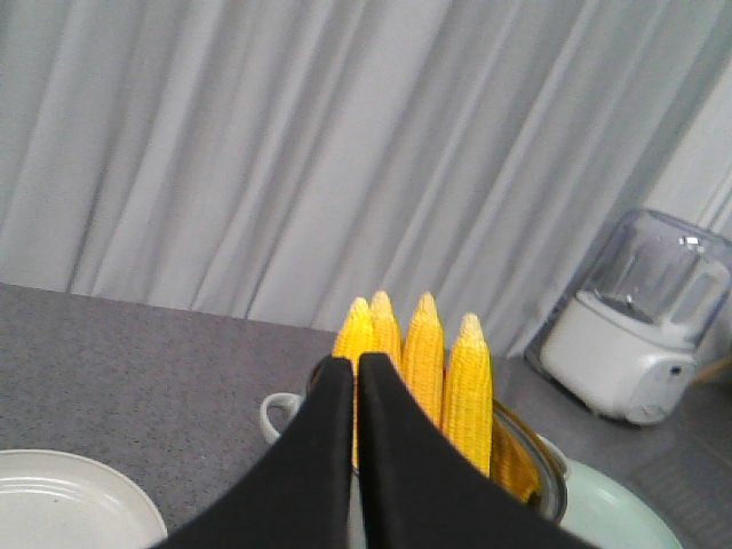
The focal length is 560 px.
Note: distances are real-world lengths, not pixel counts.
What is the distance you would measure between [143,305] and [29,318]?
5.92 inches

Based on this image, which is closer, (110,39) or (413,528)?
(413,528)

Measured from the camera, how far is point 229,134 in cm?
74.7

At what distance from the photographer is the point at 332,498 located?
6.8 centimetres

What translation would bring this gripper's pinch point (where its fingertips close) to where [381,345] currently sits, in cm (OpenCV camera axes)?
(2.7, 6.2, 42.7)

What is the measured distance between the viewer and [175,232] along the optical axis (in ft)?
2.545

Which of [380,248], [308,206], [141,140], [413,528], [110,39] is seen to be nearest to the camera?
[413,528]

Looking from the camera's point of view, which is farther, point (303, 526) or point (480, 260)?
point (480, 260)

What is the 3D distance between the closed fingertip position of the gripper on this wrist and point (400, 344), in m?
0.457

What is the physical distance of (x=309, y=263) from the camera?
33.38 inches

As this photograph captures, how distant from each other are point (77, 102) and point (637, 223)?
89.5cm

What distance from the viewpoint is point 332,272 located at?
0.874m

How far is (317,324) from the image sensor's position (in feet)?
3.031

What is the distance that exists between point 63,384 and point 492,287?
713mm

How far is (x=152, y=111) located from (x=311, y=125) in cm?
20.7

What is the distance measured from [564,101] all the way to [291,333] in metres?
0.561

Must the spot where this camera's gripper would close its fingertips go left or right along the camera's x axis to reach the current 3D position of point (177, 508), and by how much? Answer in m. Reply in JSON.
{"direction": "left", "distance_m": 0.152}

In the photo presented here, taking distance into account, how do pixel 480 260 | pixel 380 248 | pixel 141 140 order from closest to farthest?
1. pixel 141 140
2. pixel 380 248
3. pixel 480 260

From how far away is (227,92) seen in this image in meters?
0.727

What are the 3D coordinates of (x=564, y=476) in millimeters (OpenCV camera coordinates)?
(202, 216, 546)

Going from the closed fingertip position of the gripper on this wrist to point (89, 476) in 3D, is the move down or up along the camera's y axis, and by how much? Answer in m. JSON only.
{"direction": "down", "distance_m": 0.153}

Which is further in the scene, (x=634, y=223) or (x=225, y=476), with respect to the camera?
(x=634, y=223)

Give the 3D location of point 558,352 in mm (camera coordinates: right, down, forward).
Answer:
(377, 187, 1044)

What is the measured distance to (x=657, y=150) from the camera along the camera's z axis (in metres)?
1.020

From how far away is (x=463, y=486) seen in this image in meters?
0.071

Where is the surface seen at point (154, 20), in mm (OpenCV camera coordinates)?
(-232, -271, 669)

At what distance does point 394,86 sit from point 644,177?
0.549 m
